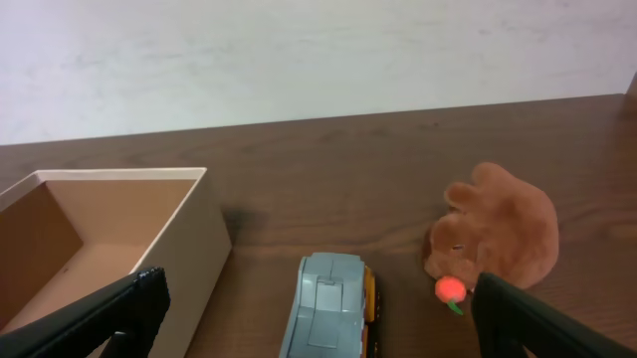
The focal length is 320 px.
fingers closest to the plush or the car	The car
